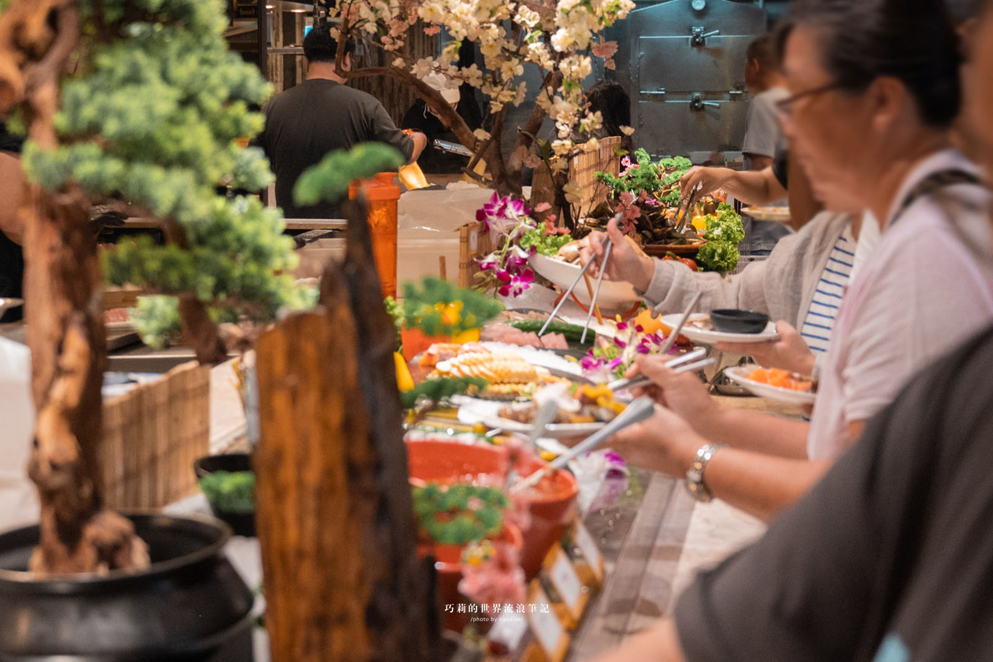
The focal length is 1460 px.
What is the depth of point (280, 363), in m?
1.424
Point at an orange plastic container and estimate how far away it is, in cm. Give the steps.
Location: (381, 223)
Endpoints: (377, 174), (390, 296)
Size in the image = √((390 − 377)² + (296 − 174)²) = 123 px
Real size ≈ 24.9 cm
Depth = focal length × real size ÷ size in the image = 1460 × 24.9 ÷ 123 = 295.6 cm
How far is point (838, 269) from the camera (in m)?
2.901
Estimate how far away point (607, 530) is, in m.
2.017
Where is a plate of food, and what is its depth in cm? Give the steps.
Location: (493, 368)
Endpoints: (415, 358), (566, 380)
Size in the image = √((566 − 415)² + (380 − 358)²) = 153 px
Real size ≈ 25.3 cm
Depth = focal length × real size ÷ size in the image = 1460 × 25.3 ÷ 153 = 241.4 cm
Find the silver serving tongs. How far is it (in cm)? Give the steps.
Location: (593, 440)
Endpoints: (511, 491), (653, 401)
Size in the image = √((653 − 511)² + (491 − 401)²) = 168 px
Real size ≈ 21.4 cm
Depth = focal length × real size ÷ size in the image = 1460 × 21.4 ÷ 168 = 186.0 cm
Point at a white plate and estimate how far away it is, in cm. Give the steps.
Location: (548, 430)
Endpoints: (483, 424), (606, 424)
Size in the image = 606 − 483 = 123 px
Real size ≈ 17.2 cm
Depth = focal length × real size ÷ size in the image = 1460 × 17.2 ÷ 123 = 204.2 cm
